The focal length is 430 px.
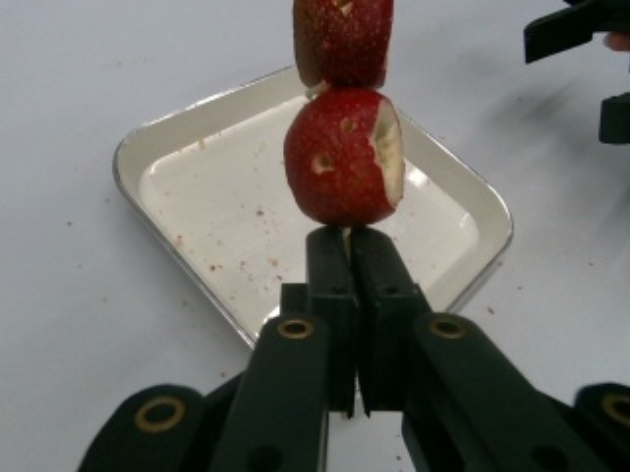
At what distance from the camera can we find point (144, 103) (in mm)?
225

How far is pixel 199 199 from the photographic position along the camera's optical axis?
195mm

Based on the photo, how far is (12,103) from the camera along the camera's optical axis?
0.204 m

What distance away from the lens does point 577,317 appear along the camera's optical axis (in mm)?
214

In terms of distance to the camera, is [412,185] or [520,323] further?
[412,185]

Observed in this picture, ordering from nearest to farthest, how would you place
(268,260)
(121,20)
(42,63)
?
(268,260) → (42,63) → (121,20)

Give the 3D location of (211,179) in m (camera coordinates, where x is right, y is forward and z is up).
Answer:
(-0.050, 0.203, 0.027)

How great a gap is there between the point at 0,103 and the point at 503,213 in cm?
25.4

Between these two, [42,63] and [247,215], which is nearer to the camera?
[247,215]

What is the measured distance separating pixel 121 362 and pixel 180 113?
11.5 centimetres

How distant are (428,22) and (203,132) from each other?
0.232 meters

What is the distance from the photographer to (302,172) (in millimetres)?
92

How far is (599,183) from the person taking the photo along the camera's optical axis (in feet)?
0.916

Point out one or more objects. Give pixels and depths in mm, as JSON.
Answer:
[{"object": "tray", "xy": [178, 126], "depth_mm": 203}]

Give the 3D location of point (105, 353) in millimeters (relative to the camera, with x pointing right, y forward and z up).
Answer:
(-76, 152, -43)

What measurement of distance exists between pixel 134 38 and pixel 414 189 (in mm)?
188

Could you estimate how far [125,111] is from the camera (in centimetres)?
21.8

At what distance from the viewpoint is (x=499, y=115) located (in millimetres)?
297
